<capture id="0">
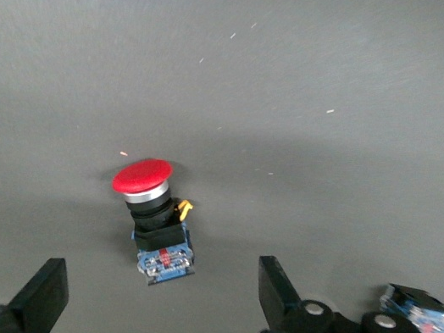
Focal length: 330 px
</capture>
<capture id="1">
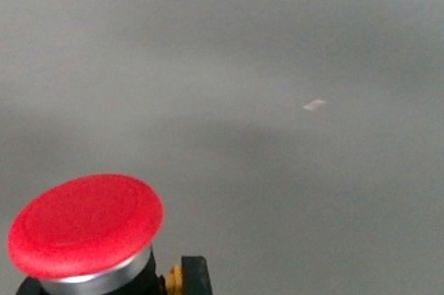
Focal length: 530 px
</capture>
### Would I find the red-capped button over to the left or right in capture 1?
Left

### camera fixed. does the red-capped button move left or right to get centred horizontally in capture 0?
Right

